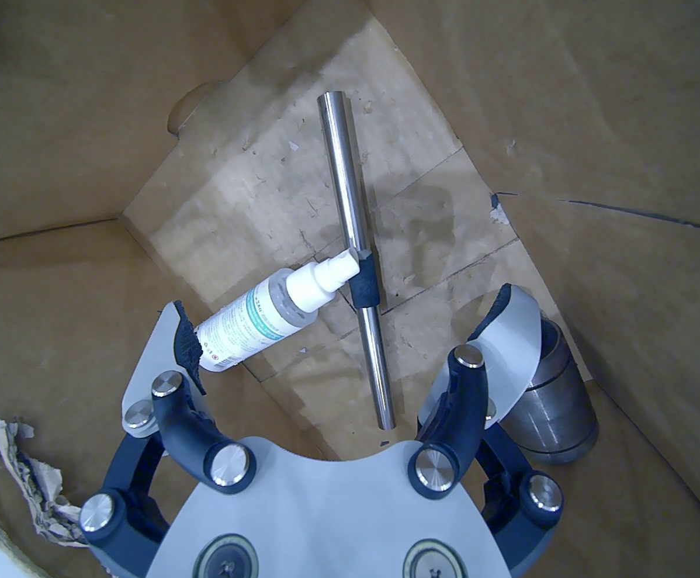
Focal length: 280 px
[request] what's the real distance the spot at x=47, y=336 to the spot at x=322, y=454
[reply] about 8.5 inches
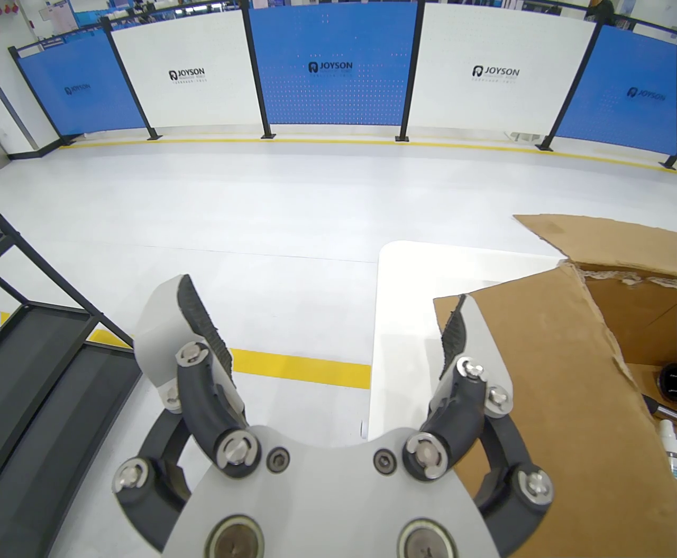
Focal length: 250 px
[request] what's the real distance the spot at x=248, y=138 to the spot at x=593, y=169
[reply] about 138.5 inches
